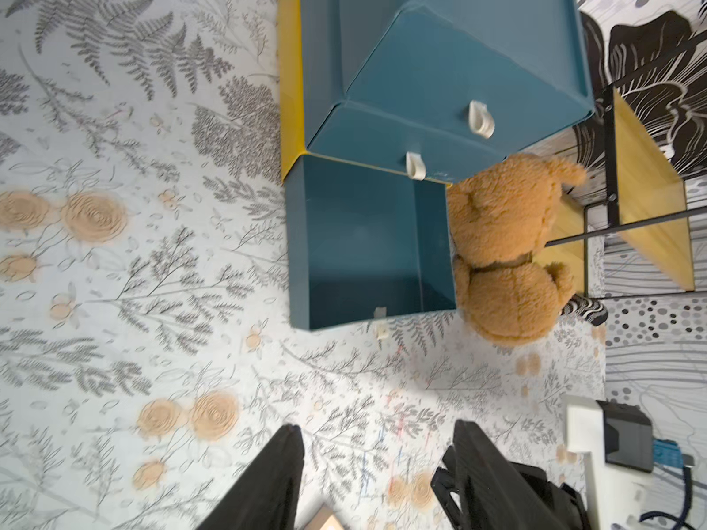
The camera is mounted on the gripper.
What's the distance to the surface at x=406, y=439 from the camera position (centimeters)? I'd estimate 36.1 centimeters.
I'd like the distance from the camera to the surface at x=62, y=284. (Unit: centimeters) Estimated at 23.8 centimeters.
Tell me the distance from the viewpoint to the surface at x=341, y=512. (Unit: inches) Somewhere near 12.3 inches.
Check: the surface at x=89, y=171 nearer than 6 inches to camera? no
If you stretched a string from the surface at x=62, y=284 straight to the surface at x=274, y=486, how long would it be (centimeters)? The distance is about 25.7 centimeters.
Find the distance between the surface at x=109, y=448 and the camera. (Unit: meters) Looks like 0.238 meters.
